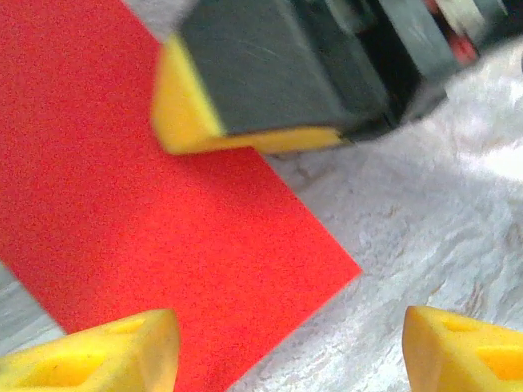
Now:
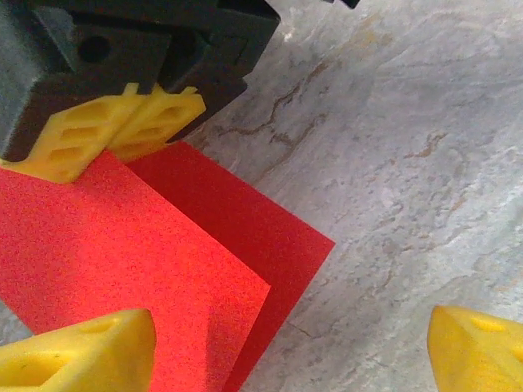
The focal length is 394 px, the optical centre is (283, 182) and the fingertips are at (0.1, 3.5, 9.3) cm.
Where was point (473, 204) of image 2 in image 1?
[407, 256]
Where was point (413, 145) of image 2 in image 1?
[383, 208]
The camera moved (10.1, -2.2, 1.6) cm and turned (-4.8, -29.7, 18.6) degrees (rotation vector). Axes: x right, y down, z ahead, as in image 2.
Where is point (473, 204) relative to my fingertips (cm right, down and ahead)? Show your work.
In image 1: (407, 256)
Lens distortion: small
Corrected for the turn = (407, 256) rotated by (4.8, 29.7, -18.6) degrees = (723, 142)
Shift in x = 723 - 473 = 250 px
Pixels from centre = 723 - 283 = 440 px
Depth = (focal length * move right - pixels from centre * move ahead) / shift = (394 * 10.1 - 440 * 1.6) / 250 = (3979.4 - 704) / 250 = 3275.4 / 250 = 13.1 cm
Right of the camera = (x - centre x) * depth / focal length = (473 - 283) * 13.1 / 394 = 6.3 cm
Down from the camera = (y - centre y) * depth / focal length = (204 - 182) * 13.1 / 394 = 0.7 cm
Offset = (right, down, depth) - fingertips = (6.3, 0.7, 13.1) - (0.1, 3.5, 9.3) = (6.2, -2.8, 3.8) cm
Between the fingers? no
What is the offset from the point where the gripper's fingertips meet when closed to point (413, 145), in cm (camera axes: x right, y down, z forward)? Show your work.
In image 1: (383, 208)
Lens distortion: small
Corrected for the turn = (383, 208) rotated by (4.8, 29.7, -18.6) degrees = (657, 92)
Shift in x = 657 - 413 = 244 px
Pixels from centre = 657 - 283 = 374 px
Depth = (focal length * move right - pixels from centre * move ahead) / shift = (394 * 10.1 - 374 * 1.6) / 244 = (3979.4 - 598.4) / 244 = 3381 / 244 = 13.9 cm
Right of the camera = (x - centre x) * depth / focal length = (413 - 283) * 13.9 / 394 = 4.6 cm
Down from the camera = (y - centre y) * depth / focal length = (145 - 182) * 13.9 / 394 = -1.3 cm
Offset = (right, down, depth) - fingertips = (4.6, -1.3, 13.9) - (0.1, 3.5, 9.3) = (4.5, -4.8, 4.6) cm
Between the fingers? no
